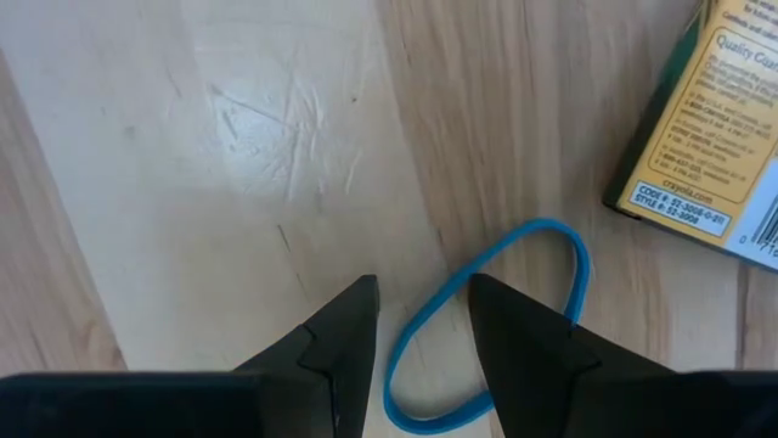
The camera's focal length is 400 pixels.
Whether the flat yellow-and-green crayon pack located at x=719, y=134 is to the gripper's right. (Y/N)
Y
